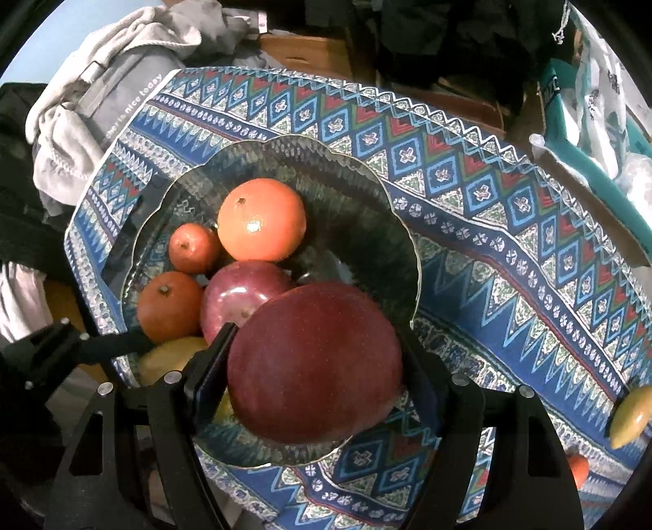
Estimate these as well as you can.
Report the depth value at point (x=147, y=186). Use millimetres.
The depth is 269 millimetres.
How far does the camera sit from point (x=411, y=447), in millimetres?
123 millimetres, roughly.
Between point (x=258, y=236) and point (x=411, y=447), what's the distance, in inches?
Roughly 6.9 inches in a straight line.
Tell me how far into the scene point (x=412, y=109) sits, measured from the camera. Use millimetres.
Its depth is about 183 millimetres.
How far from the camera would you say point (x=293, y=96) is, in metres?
Its depth is about 0.223 metres.
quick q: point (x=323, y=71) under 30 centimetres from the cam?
no
